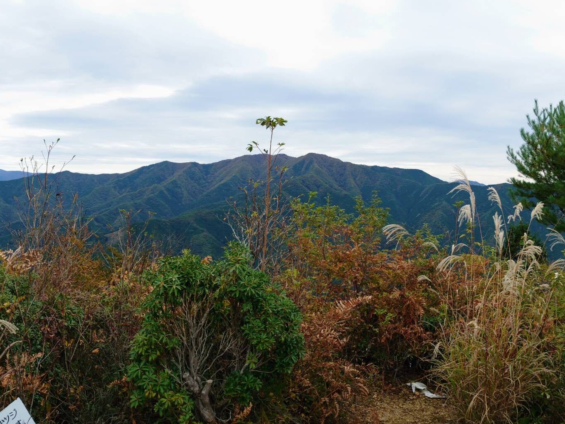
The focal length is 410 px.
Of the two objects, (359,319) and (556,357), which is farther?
(359,319)

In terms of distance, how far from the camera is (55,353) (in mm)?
3109

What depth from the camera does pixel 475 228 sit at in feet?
24.1

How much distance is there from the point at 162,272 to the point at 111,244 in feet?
16.9

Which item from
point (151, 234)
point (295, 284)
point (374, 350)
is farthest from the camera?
point (151, 234)

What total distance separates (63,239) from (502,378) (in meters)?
5.32

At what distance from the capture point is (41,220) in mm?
4659

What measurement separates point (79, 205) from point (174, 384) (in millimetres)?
5180

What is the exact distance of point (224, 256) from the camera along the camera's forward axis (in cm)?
341

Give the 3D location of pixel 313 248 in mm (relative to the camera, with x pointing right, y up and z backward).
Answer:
(443, -524, -6004)

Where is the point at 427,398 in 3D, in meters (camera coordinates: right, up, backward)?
(1.66, -2.14, -4.83)

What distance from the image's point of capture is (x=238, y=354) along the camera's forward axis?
3.11 meters

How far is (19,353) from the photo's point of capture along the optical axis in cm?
288

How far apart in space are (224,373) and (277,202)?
2.48 metres

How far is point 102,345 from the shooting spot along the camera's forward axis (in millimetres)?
3371

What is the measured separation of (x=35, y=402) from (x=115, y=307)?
1.10 meters

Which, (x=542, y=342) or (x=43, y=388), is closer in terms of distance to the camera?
(x=43, y=388)

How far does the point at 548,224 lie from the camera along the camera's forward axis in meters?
13.9

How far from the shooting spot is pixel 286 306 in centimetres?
323

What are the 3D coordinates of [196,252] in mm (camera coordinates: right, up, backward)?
(-10970, -5145, -52495)

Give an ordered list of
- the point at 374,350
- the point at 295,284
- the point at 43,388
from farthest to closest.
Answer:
1. the point at 374,350
2. the point at 295,284
3. the point at 43,388

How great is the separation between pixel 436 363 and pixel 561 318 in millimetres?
1234

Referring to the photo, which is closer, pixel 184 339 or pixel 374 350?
pixel 184 339
